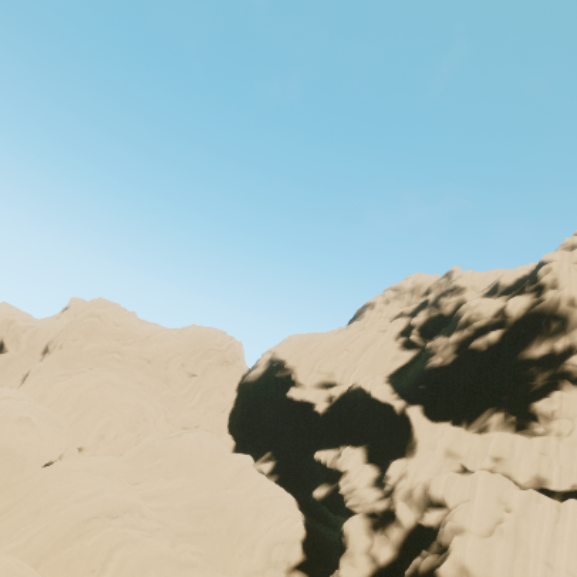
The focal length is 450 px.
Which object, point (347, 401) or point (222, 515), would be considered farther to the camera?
point (347, 401)

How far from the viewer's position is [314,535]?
3305 cm

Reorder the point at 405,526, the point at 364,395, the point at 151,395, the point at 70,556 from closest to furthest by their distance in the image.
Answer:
the point at 70,556 < the point at 405,526 < the point at 364,395 < the point at 151,395

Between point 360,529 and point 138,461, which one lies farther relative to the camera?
point 138,461

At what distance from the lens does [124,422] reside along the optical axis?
3752 centimetres

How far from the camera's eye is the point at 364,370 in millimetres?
44120

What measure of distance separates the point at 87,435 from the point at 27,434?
26.1ft

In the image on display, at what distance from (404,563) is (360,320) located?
109 feet

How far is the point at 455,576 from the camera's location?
75.4 feet

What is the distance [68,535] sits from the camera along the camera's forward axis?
2215 centimetres

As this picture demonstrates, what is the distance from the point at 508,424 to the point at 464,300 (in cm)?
1468

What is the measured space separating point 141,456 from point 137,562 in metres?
9.74

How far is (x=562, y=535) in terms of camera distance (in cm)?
2362

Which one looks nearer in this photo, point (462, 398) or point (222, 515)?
point (222, 515)

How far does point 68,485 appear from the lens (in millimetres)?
25112

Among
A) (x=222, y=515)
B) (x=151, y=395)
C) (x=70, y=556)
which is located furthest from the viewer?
(x=151, y=395)

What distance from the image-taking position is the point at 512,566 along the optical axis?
22.6 metres

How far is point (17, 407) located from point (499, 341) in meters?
32.2

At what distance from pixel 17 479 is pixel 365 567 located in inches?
832

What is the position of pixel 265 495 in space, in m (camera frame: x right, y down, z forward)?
(-1.91, 15.54, 34.01)

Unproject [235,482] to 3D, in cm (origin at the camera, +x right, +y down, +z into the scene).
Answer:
(-429, 1515, 3508)

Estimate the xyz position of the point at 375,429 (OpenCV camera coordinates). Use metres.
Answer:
(6.69, 11.28, 36.91)

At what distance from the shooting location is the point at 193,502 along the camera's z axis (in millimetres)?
30548
